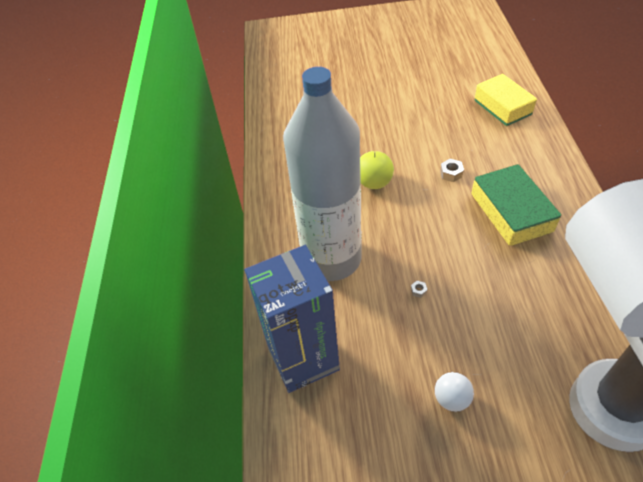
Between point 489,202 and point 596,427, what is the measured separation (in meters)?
0.34

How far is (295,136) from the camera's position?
0.60 m

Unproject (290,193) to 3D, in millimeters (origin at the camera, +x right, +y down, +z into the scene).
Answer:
(-51, -78, 895)

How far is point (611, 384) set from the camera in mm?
584

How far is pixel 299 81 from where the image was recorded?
42.76 inches

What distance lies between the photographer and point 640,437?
0.59 metres

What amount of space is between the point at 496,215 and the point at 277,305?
16.24 inches

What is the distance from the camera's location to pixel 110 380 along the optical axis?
0.57 m

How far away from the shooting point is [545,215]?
2.565 ft

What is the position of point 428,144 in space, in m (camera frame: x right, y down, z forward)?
(0.183, -0.165, 0.945)

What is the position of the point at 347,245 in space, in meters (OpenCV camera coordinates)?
(0.034, 0.006, 0.728)

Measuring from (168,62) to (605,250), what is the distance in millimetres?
833

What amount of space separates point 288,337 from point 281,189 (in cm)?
37.7

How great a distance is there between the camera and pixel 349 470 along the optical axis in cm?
61.4

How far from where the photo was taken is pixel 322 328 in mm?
595

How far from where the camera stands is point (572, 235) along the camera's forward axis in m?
0.40

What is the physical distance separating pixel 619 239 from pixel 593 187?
1.789ft

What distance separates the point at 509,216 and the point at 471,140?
0.689ft
